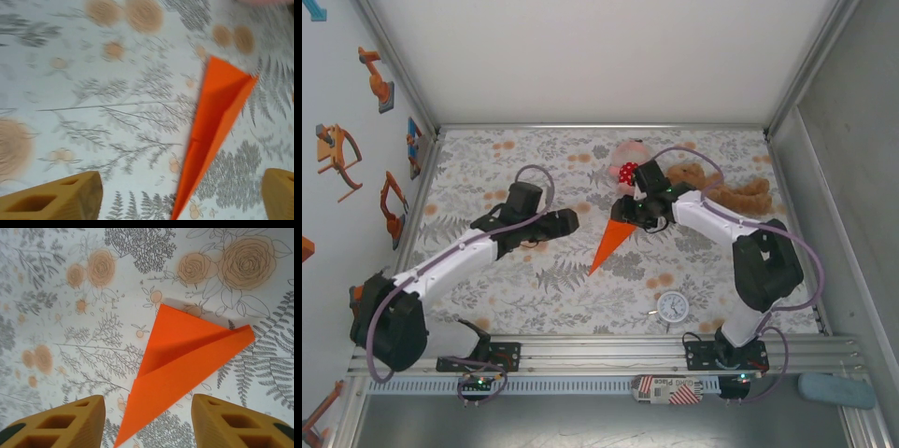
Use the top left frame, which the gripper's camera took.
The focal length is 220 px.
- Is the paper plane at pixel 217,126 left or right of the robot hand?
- It's right for the paper plane at pixel 217,126.
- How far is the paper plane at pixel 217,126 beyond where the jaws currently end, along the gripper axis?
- The paper plane at pixel 217,126 is 149 millimeters ahead.
